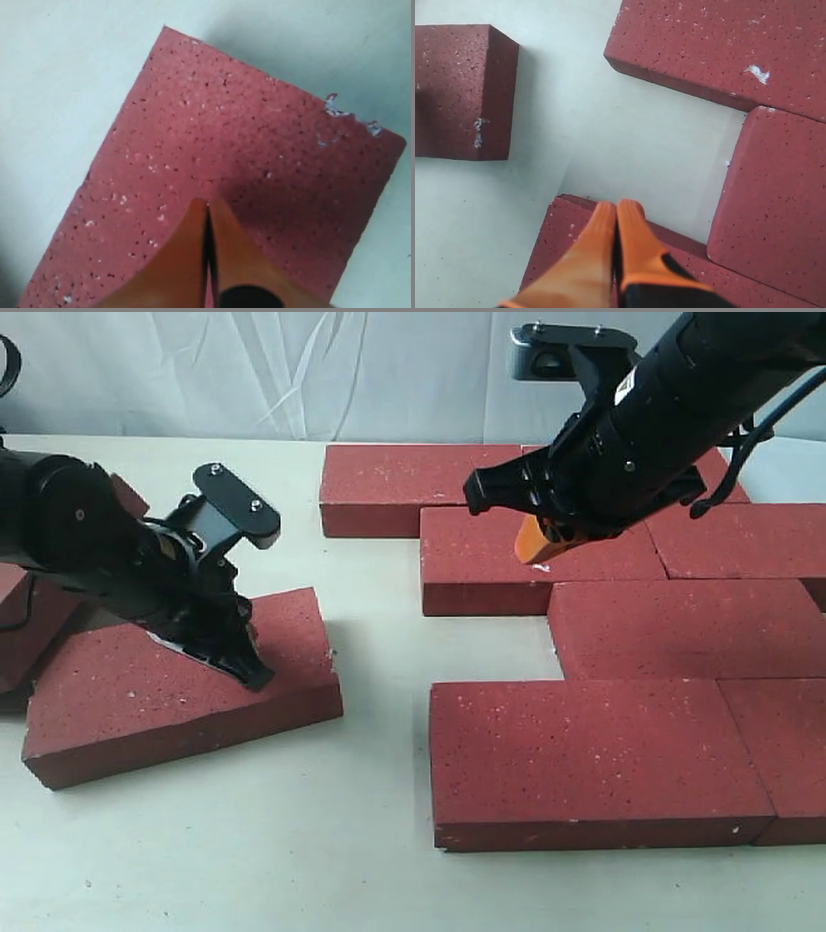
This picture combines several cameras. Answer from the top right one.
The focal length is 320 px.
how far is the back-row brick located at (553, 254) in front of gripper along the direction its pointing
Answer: around 10.6 cm
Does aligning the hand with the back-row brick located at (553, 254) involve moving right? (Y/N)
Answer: N
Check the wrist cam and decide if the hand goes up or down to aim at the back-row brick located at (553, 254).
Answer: down
